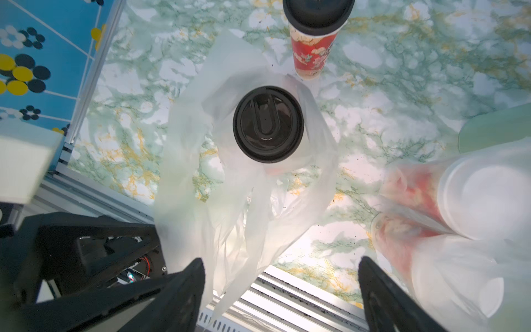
**If you pull the white lid at (484,191) toward the centre of the photo, on which side of it are you, left or right?**
Left

**Suppose a robot must pull the white lid at (484,191), not push it, so it ends up further off-centre in the image. Which side of the white lid at (484,191) should the gripper hold, right or left?**
Right

